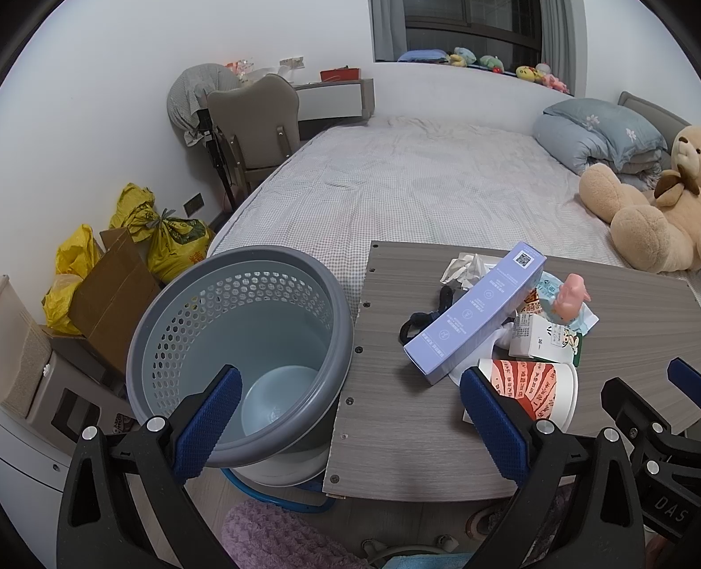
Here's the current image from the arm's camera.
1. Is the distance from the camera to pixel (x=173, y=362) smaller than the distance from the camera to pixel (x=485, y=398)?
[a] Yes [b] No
b
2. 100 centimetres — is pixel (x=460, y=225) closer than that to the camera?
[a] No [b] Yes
b
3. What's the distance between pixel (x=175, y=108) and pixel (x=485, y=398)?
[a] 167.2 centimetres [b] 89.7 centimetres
a
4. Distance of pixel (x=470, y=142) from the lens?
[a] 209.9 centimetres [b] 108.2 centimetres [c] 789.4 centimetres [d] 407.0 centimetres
b
